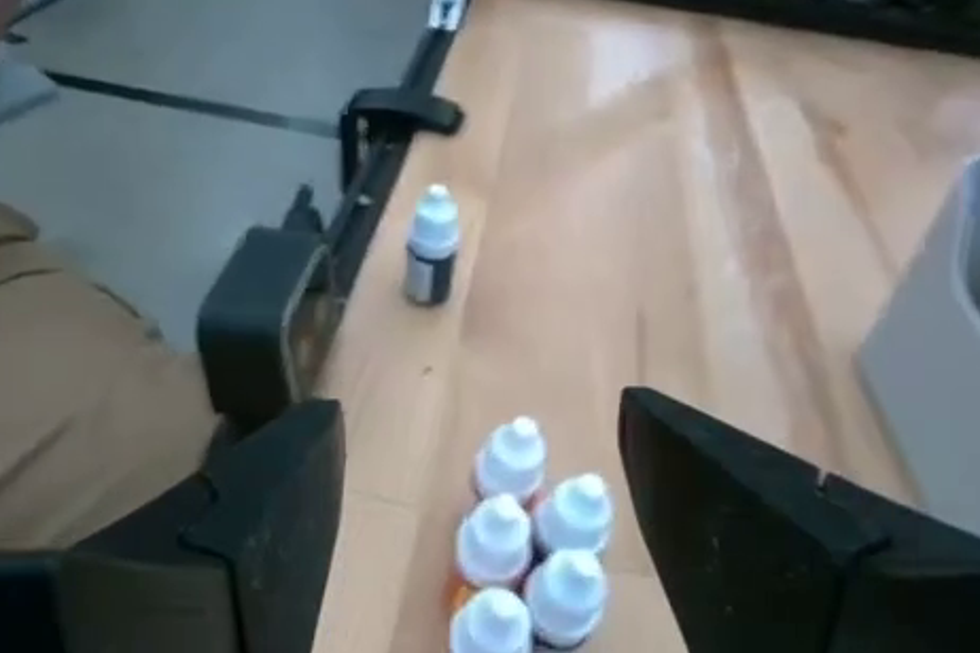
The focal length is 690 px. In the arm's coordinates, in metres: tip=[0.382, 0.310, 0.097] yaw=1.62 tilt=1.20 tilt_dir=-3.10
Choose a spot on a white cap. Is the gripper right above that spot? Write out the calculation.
White cap: pixel (488, 628)
Spot straight below the gripper: (458, 590)
Offset right in the image ≈ 0.006 m
Offset up in the image ≈ -0.009 m
Image right, in the arm's axes = (cos(yaw), sin(yaw)) = (cos(1.62), sin(1.62)) = (-0.049, 0.999)
Image up, in the arm's axes = (-sin(yaw), cos(yaw)) = (-0.999, -0.049)
Move = offset right × image right + offset up × image up = 0.006 × (-0.049, 0.999) + (-0.009) × (-0.999, -0.049) = (0.009, 0.006) m
Goal = tip + move = (0.382, 0.310) + (0.009, 0.006) = (0.391, 0.316) m
Length of the move = √(0.009² + 0.006²) = 0.011 m
Lined up (within 0.02 m)? 0.011 < 0.02, so yes
